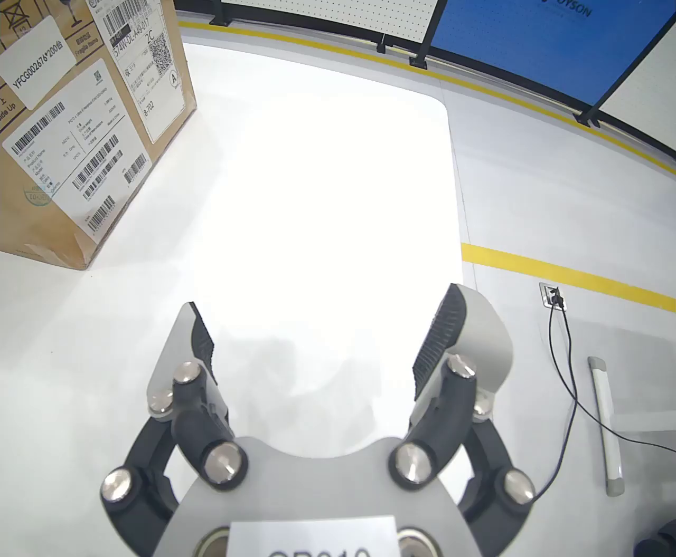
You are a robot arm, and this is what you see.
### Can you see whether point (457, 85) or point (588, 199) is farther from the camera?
Point (457, 85)

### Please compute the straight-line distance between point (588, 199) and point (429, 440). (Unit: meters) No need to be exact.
2.12 m

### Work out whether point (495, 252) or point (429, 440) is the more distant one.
Point (495, 252)

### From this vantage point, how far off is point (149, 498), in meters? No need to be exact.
0.06 m

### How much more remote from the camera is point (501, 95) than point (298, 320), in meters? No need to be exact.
1.63 m

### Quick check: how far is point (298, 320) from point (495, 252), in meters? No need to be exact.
1.10 m

